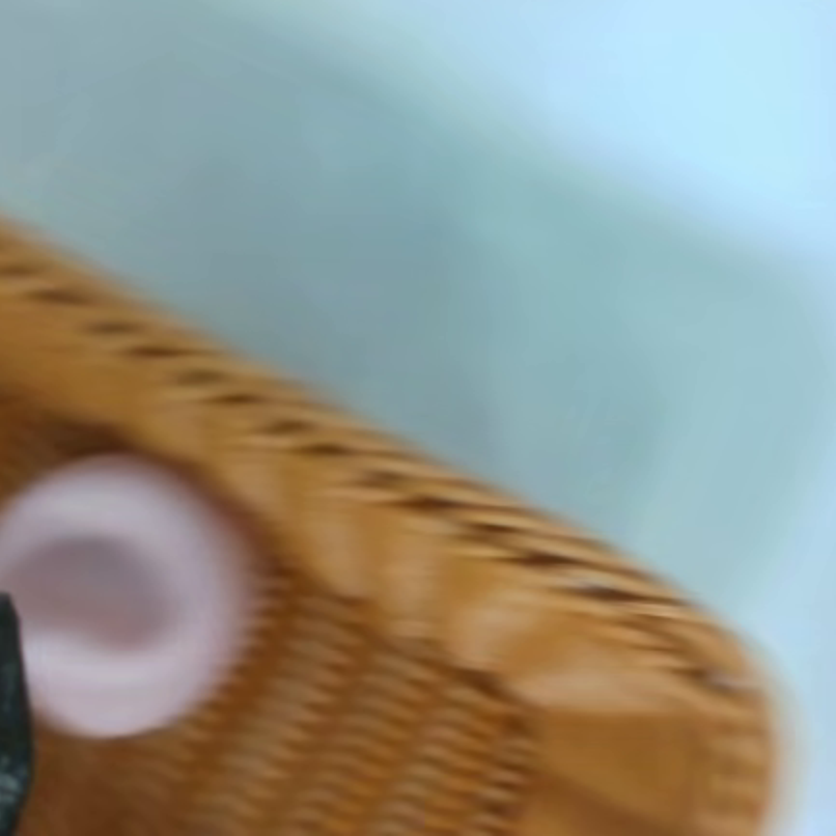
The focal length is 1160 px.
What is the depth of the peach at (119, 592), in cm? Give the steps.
True span ≈ 6.9 cm
Edges: (52, 472), (187, 711)
Span in pixels = √((187 − 52)² + (711 − 472)²) = 274 px
Depth = focal length × true span / span in pixels = 1160 × 6.9 / 274 = 29.2 cm
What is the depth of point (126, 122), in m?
0.343
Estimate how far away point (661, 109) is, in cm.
33.9
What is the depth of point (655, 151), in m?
0.339
